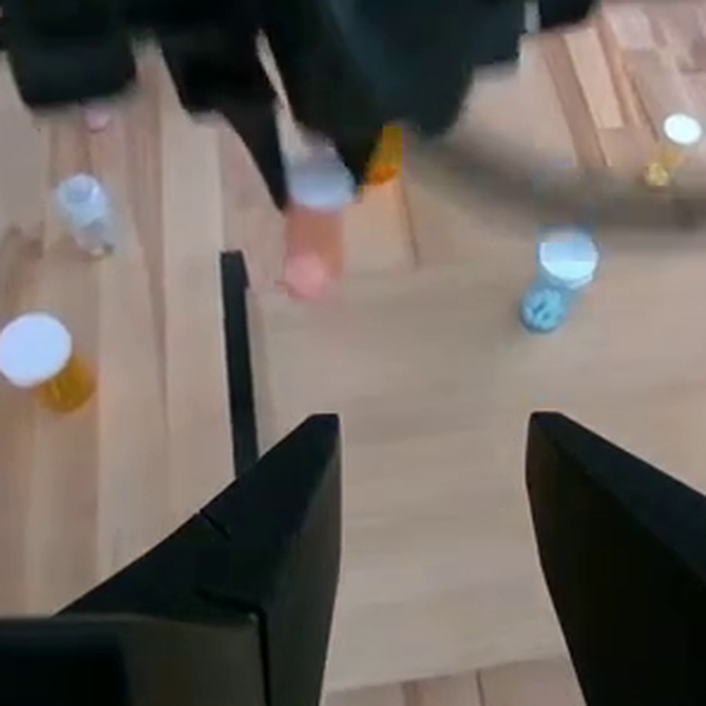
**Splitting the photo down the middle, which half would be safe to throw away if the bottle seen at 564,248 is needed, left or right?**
left

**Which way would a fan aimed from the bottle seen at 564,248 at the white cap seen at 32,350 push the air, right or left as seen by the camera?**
left

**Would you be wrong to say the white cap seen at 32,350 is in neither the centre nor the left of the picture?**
yes

